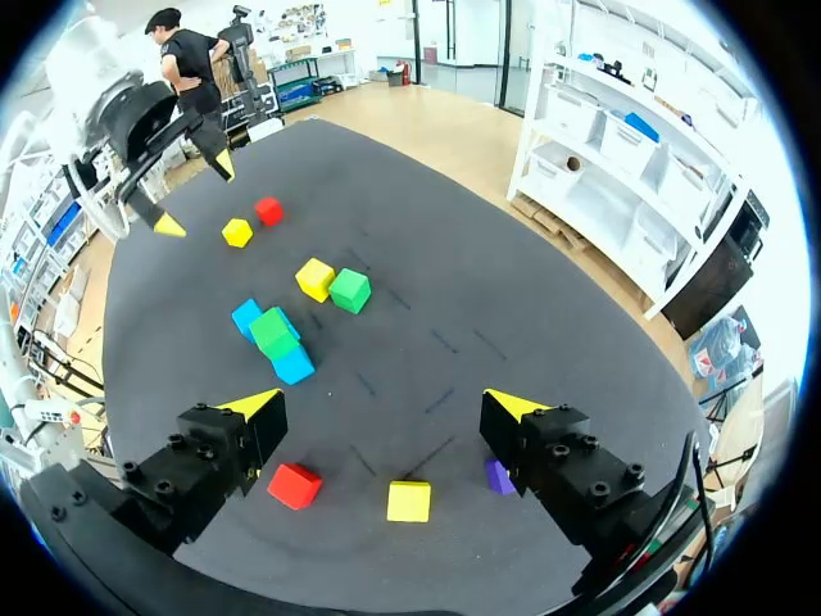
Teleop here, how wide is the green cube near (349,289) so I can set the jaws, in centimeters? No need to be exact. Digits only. 4
